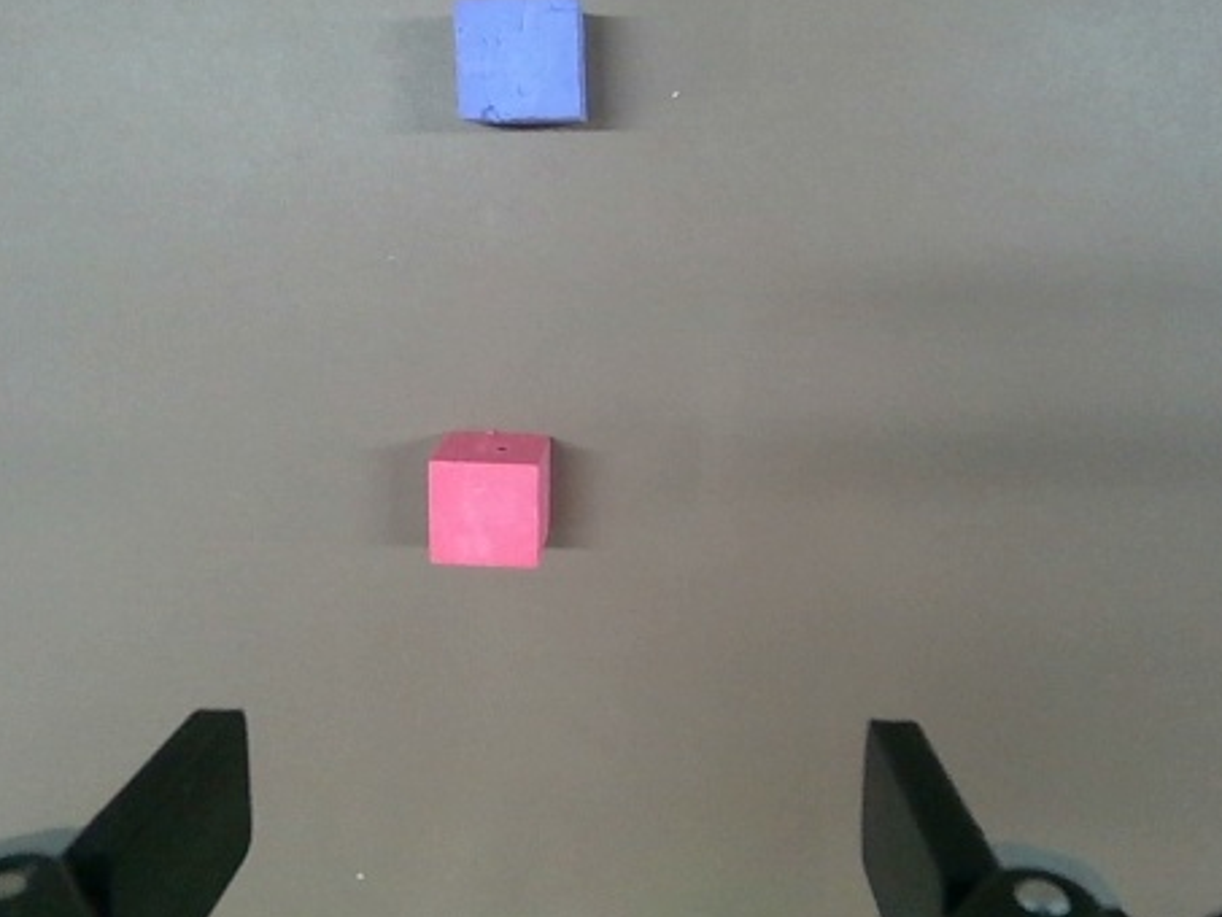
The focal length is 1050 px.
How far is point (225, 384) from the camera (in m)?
0.611
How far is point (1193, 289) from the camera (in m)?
0.585
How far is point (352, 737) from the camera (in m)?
0.657
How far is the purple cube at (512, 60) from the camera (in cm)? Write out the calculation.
Physical size ≈ 6.2 cm
Opposite edges: (457, 60), (584, 60)
Size in the image = 584 − 457 = 127 px
Depth = focal length × physical size / size in the image = 1050 × 6.2 / 127 = 51.3 cm
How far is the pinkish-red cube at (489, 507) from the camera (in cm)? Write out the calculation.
Physical size ≈ 7.5 cm
Opposite edges: (489, 432), (489, 565)
Size in the image = 565 − 432 = 133 px
Depth = focal length × physical size / size in the image = 1050 × 7.5 / 133 = 59.2 cm
